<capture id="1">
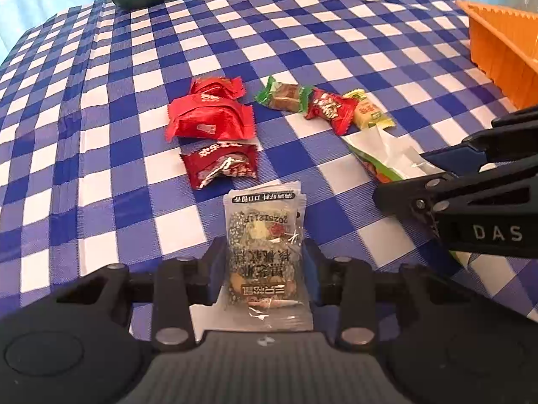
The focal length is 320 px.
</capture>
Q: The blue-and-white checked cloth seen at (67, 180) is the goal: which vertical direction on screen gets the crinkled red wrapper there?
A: Down.
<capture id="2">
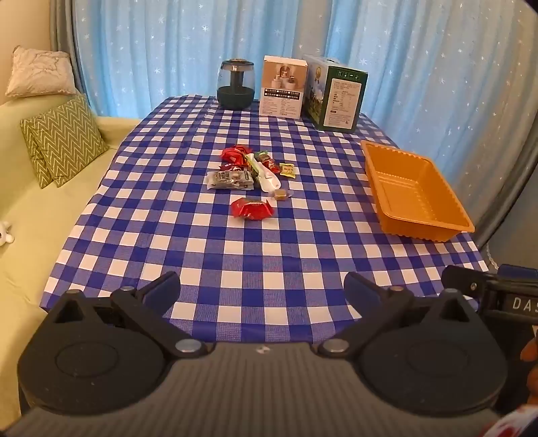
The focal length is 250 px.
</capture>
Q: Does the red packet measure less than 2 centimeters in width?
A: No.
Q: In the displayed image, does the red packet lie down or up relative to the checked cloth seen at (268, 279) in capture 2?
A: Up.
